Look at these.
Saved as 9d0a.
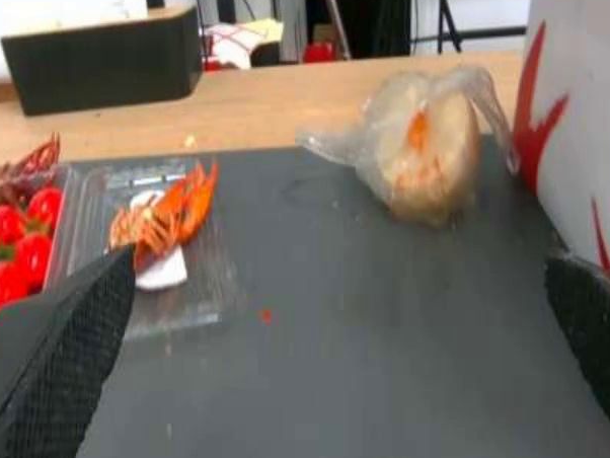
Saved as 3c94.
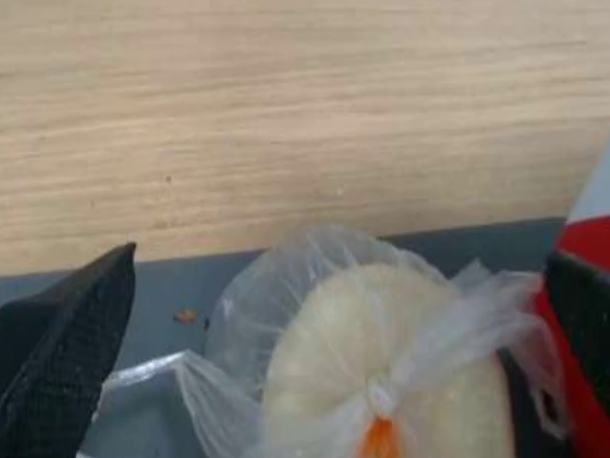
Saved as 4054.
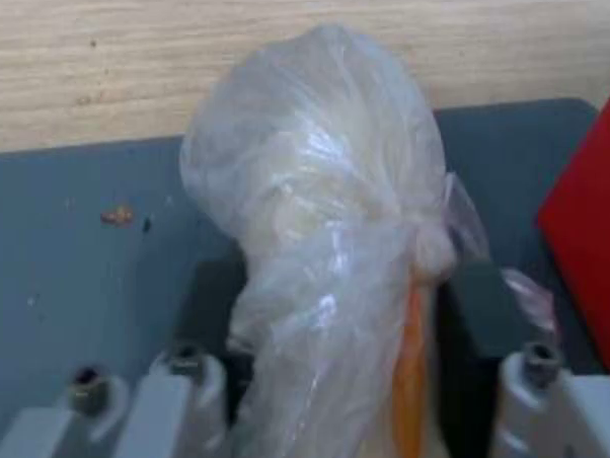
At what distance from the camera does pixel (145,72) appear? about 20.0 cm
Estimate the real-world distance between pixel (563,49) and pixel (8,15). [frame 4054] about 25.5 cm
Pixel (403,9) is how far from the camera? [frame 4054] about 24.2 cm
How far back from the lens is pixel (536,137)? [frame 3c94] about 30.0 cm
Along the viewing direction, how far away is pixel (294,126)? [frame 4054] about 11.0 cm
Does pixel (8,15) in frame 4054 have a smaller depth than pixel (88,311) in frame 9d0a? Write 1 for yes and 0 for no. 0
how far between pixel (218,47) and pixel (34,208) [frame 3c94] about 14.8 cm
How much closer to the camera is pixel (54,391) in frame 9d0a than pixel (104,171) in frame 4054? 8.7 cm
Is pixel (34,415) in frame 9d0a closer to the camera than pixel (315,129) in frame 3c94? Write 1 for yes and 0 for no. 1
